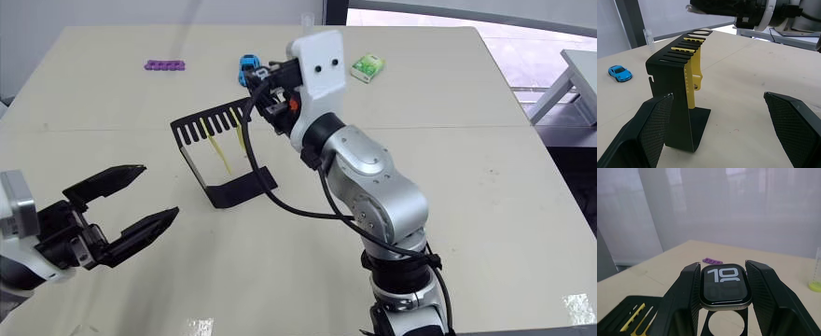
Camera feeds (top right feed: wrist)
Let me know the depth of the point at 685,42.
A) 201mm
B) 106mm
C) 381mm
A
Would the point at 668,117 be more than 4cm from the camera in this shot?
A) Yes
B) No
A
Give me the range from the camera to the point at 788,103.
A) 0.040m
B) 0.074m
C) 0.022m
B
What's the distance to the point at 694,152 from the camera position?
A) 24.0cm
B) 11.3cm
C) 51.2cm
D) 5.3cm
A
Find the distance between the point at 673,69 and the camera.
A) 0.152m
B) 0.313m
A
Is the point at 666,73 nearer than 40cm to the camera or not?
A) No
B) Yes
B
